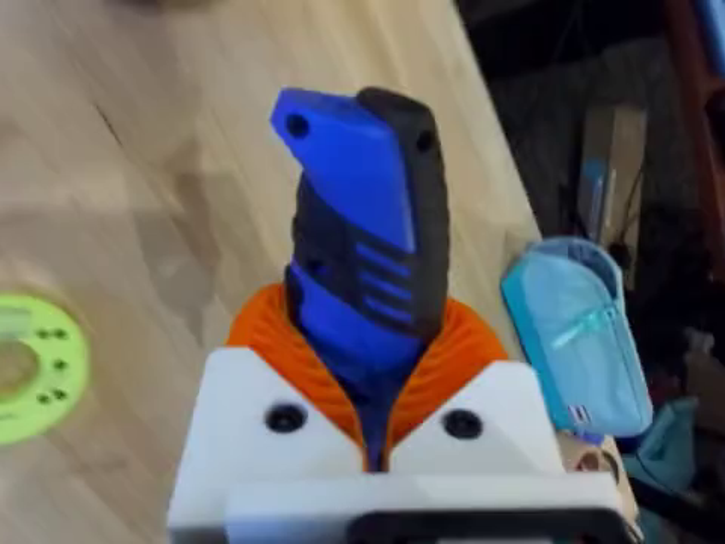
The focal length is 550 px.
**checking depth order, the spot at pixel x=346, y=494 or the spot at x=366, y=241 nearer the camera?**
The spot at pixel x=346, y=494 is nearer.

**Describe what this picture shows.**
A gripper with orange and white fingers holds a blue and black handled tool over a wooden table, with a yellow-green ring on the left and a light blue pouch on the right.

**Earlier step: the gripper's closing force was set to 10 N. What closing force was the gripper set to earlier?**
10 N

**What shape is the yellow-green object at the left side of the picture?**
It is a round ring with a hole in the middle.

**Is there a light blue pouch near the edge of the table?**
Yes, a light blue pouch is near the table's edge.

